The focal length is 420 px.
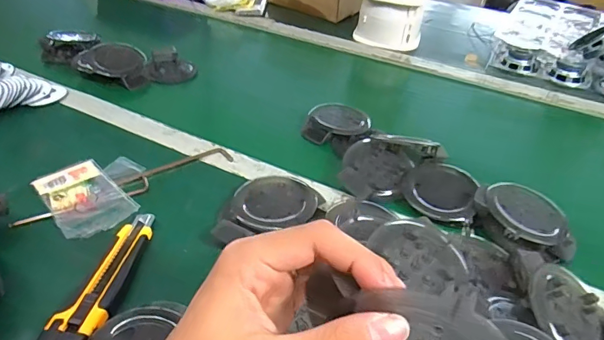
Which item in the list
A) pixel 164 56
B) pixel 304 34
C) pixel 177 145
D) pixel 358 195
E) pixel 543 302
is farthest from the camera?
pixel 304 34

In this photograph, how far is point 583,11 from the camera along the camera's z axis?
37.73 inches

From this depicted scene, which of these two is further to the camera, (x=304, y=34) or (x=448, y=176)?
(x=304, y=34)

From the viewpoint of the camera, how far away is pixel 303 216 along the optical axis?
43.9cm

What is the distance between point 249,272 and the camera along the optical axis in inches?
7.80

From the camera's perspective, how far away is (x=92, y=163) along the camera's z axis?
1.667 feet

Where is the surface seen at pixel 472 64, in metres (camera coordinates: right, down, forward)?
(0.335, -0.207, 0.831)

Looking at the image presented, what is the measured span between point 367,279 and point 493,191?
34.5 cm

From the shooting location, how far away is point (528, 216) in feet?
1.491

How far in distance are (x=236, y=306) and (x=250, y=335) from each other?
1.5 cm

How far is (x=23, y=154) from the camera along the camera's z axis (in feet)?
1.715

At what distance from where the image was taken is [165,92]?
41.44 inches

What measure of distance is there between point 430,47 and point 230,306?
84.0 centimetres

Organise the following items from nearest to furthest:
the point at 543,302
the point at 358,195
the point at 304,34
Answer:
1. the point at 543,302
2. the point at 358,195
3. the point at 304,34

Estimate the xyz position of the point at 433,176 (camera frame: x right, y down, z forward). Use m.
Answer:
(0.158, 0.008, 0.508)

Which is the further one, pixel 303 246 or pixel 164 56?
pixel 164 56

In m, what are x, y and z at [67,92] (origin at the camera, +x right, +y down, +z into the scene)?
(-0.354, -0.116, 0.638)

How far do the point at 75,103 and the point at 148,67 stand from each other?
0.446ft

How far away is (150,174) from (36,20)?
1645 mm

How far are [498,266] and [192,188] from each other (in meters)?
0.337

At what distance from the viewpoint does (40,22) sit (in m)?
1.717

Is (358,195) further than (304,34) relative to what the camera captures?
No

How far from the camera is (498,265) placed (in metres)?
0.419
